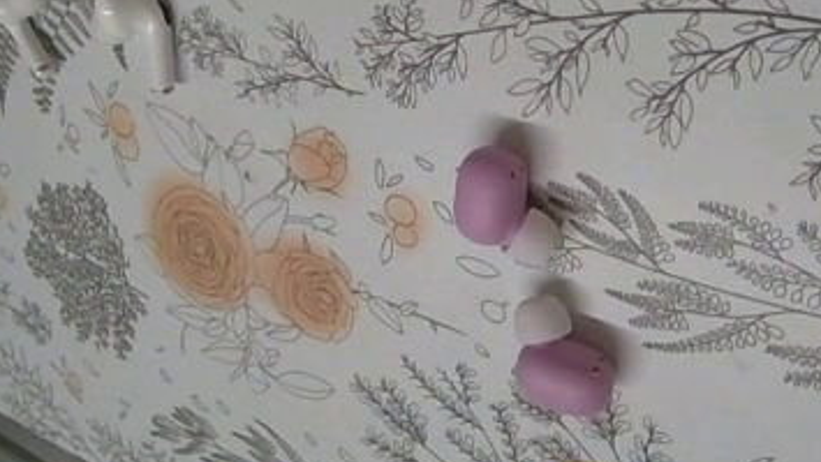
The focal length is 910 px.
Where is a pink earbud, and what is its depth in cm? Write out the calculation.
Position in the image: (496, 215)
Edges: (471, 153), (525, 265)
Span in pixels = √((525 - 471)² + (265 - 153)²) = 124 px
True span ≈ 2.6 cm
Distance from the camera = focal length × true span / span in pixels = 910 × 2.6 / 124 = 19.1 cm
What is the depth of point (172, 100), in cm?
25.0
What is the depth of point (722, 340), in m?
0.182
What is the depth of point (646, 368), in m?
0.194
